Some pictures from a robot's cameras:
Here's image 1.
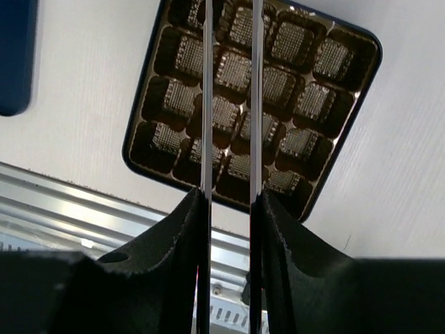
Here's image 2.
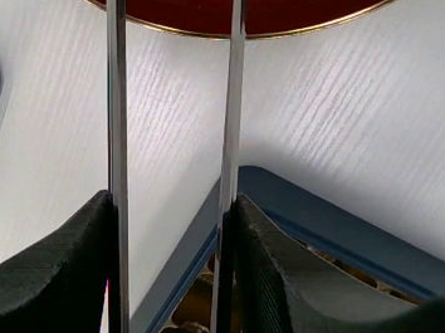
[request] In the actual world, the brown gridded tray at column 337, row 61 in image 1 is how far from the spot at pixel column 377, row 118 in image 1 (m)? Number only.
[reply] 0.071
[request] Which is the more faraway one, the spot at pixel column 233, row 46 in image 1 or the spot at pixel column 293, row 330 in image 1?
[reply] spot at pixel column 233, row 46 in image 1
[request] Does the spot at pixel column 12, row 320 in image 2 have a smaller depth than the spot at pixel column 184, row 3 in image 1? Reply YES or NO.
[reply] YES.
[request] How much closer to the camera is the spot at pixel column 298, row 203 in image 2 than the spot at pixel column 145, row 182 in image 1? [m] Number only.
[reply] 0.098
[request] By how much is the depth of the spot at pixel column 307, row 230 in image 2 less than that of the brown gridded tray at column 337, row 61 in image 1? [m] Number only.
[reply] 0.045
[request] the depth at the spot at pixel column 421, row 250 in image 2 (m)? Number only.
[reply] 0.317
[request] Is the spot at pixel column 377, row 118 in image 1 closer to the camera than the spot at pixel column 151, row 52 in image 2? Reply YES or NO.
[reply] NO.
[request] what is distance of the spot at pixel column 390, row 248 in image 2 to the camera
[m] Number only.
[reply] 0.293
